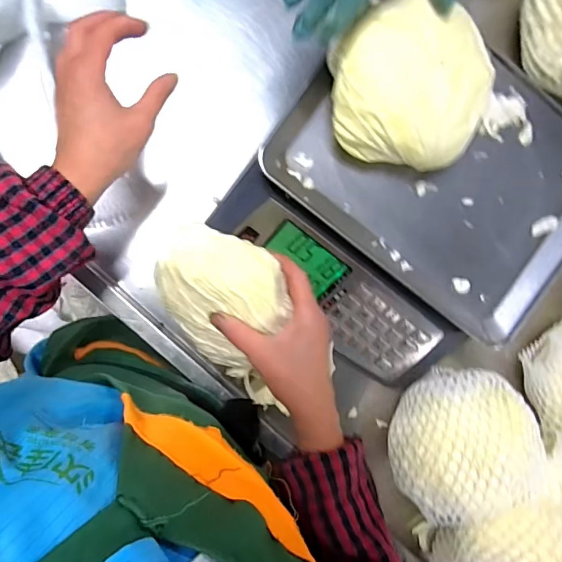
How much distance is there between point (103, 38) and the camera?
1.140 feet

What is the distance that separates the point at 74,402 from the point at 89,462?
75 millimetres

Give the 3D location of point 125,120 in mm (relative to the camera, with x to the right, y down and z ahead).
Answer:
(-119, -121, 343)

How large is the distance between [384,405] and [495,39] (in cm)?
55.2

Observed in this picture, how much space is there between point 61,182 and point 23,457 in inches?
8.03

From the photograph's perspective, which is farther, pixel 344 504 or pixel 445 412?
pixel 445 412

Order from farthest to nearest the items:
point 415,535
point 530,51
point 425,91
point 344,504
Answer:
point 415,535 → point 530,51 → point 425,91 → point 344,504

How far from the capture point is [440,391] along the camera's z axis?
53.6cm

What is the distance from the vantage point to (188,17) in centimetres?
54.7

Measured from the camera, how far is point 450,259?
1.631ft

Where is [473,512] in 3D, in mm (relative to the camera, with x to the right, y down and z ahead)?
(210, 256, 505)

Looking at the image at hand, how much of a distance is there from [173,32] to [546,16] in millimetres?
423

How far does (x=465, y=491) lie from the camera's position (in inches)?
19.84

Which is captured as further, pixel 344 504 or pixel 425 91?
pixel 425 91

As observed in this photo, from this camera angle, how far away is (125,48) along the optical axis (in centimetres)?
54.3

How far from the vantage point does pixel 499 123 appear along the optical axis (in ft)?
1.630

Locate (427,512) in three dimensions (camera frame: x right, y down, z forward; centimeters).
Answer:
(16.9, 27.1, 53.2)

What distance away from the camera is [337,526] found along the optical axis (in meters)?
0.343

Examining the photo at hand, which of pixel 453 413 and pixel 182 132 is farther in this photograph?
pixel 182 132

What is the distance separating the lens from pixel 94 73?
0.340 m

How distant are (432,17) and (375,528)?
0.419m

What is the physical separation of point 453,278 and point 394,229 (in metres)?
0.083

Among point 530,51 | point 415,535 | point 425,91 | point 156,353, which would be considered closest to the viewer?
point 425,91
